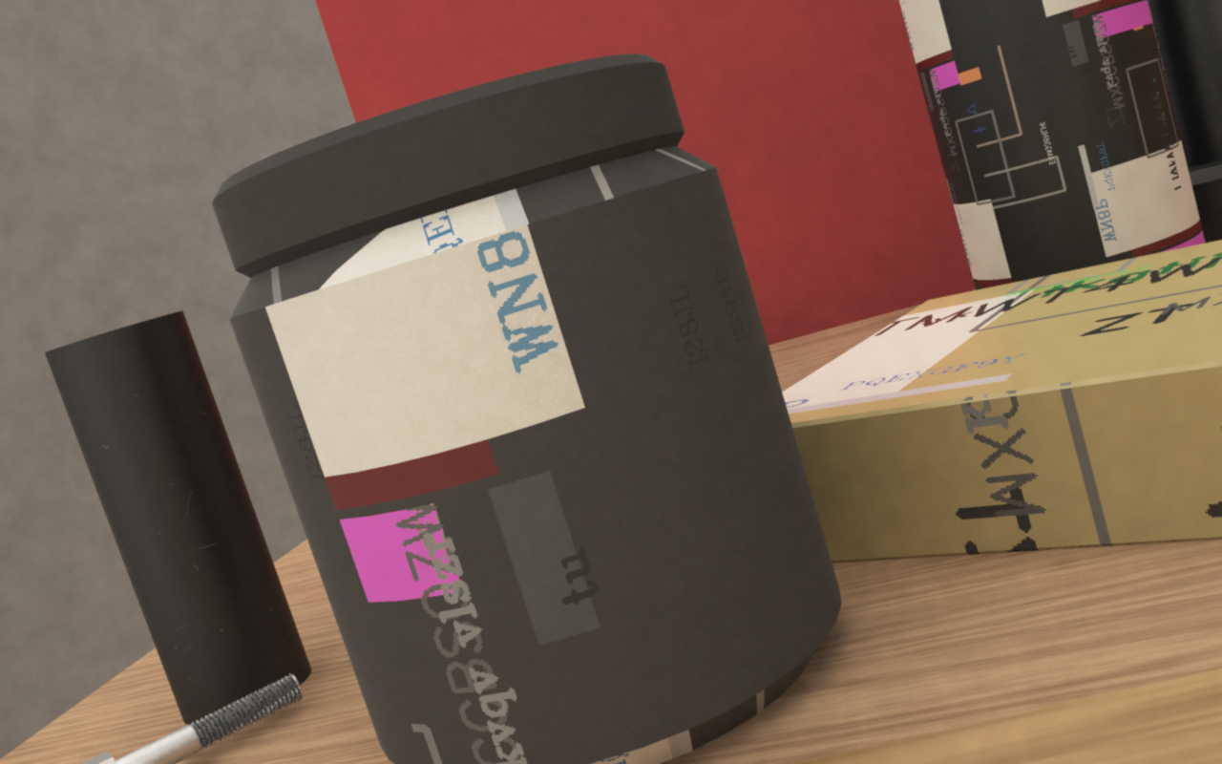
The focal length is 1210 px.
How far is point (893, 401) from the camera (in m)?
0.23
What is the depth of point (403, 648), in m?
0.18
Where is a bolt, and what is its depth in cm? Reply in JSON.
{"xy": [212, 726], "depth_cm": 24.1}
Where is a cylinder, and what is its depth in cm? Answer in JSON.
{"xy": [179, 512], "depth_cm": 25.4}
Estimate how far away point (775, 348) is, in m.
0.54
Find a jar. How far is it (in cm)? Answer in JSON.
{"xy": [531, 421], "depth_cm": 16.5}
